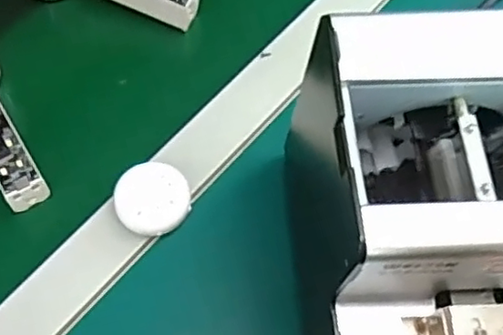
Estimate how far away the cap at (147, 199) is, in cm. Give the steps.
Edges: (112, 199), (191, 199)
Real size: about 5.1 cm
Size in pixels = 191 - 112 = 79 px
Focal length: about 630 px
Depth = focal length * real size / size in pixels = 630 * 5.1 / 79 = 40.7 cm
